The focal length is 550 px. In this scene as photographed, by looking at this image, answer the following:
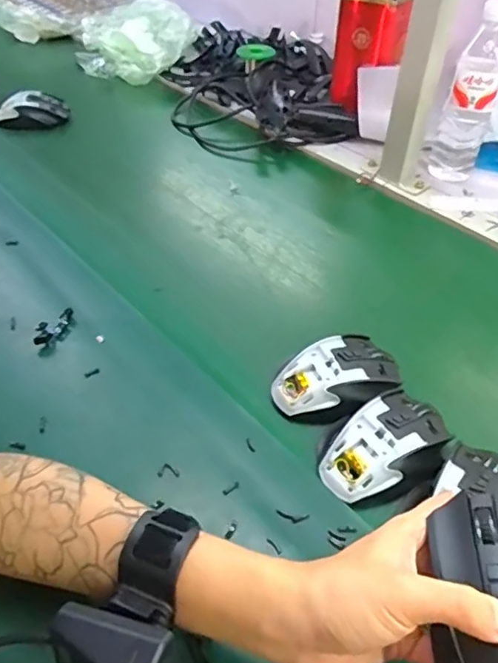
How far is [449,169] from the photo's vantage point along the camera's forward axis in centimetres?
79.2

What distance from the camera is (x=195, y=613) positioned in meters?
0.30

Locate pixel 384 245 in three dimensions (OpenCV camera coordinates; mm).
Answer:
(198, -127, 801)

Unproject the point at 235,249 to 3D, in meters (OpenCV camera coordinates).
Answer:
(-0.016, -0.101, 0.668)

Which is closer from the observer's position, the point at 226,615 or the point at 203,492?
the point at 226,615

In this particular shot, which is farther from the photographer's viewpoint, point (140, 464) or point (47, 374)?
point (47, 374)

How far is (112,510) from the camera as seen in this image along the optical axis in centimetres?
32.9

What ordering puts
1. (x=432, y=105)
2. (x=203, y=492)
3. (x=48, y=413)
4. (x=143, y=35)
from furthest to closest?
(x=143, y=35), (x=432, y=105), (x=48, y=413), (x=203, y=492)

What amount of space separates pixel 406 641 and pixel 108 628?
0.520 ft

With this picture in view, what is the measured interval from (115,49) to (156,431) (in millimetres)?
852

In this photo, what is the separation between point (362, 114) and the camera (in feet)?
2.67

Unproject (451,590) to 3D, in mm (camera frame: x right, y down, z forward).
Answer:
(91, 115, 255)

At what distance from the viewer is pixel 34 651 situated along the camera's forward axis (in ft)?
1.13

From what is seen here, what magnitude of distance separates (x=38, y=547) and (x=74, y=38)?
1146mm

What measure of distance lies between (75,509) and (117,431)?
131mm

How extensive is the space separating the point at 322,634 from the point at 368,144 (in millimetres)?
765

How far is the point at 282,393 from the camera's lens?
0.49 m

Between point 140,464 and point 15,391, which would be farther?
point 15,391

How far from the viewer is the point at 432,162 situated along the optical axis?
791 millimetres

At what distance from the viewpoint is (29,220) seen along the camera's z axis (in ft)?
2.29

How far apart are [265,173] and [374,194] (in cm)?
17.6

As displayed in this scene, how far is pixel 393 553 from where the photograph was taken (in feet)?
0.97

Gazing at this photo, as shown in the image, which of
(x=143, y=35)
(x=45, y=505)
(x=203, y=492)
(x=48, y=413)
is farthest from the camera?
(x=143, y=35)
